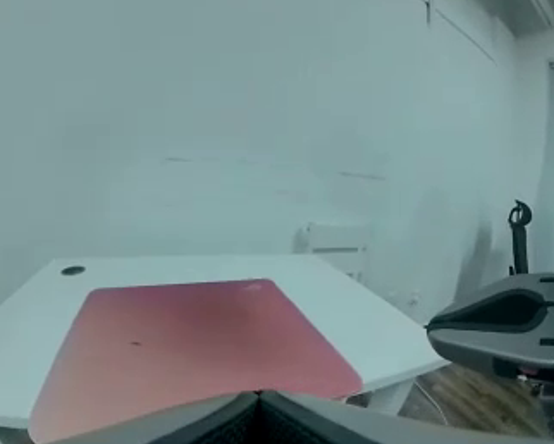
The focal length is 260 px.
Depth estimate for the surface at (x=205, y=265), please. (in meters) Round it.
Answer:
About 0.73 m.
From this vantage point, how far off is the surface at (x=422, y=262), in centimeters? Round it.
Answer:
About 152 cm.
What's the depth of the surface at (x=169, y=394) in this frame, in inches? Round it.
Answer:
About 10 in.
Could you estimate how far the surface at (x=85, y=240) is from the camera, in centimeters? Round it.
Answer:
About 77 cm.
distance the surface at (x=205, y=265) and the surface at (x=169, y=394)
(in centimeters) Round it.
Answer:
About 49 cm.
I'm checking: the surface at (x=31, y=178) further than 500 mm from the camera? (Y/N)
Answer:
Y.
